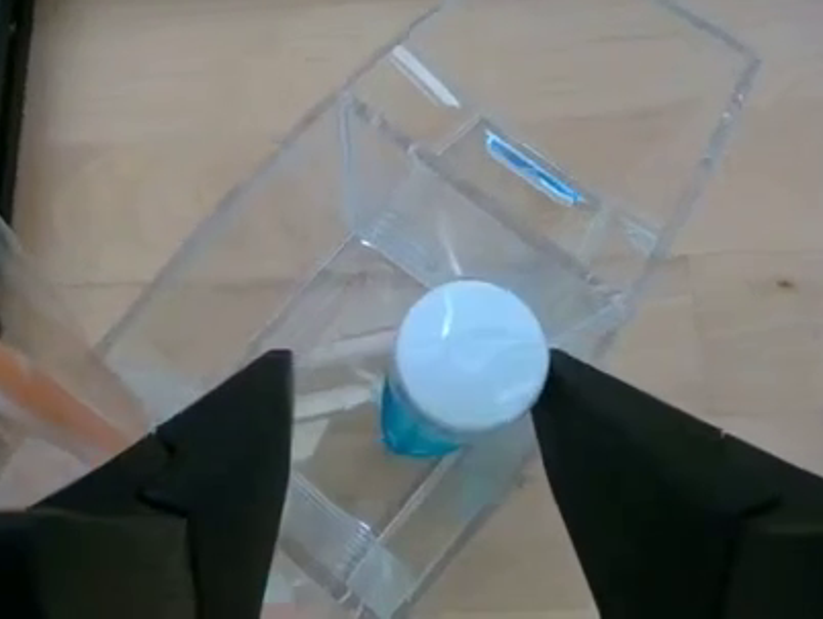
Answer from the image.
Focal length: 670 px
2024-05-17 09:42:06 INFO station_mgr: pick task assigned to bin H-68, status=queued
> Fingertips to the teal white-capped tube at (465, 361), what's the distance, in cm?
The gap is 1.9 cm.
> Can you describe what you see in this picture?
I see my two black gripper jaws open around a teal, white-capped container in a clear compartmented plastic tray on a light wooden surface, with something orange and some clear plastic at the left edge.
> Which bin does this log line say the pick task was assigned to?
The pick task was assigned to bin H-68.
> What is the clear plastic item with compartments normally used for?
Holding and organising small items
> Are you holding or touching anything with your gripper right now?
I don't seem to be holding anything: there's a gap beside my left jaw, though my right jaw is close to or touching a white cap.
